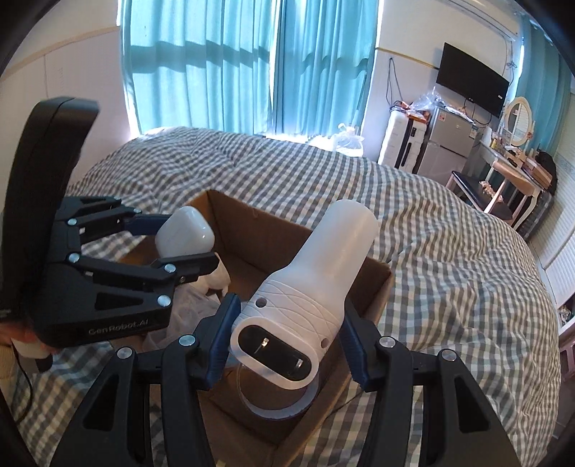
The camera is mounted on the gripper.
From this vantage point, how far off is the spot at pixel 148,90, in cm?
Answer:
It's about 73.1 cm away.
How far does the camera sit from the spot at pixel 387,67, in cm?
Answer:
Looks like 133.9 cm.
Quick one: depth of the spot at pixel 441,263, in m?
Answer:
Roughly 0.288 m.
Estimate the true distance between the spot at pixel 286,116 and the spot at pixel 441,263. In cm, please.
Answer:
223.3 cm or so.
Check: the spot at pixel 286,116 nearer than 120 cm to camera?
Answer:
no
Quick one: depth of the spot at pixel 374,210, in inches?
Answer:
Depth: 14.5 in.
